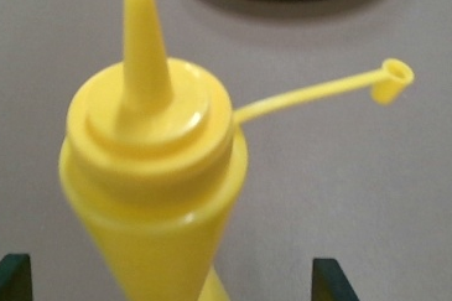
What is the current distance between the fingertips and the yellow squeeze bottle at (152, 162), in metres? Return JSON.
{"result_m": 0.081}
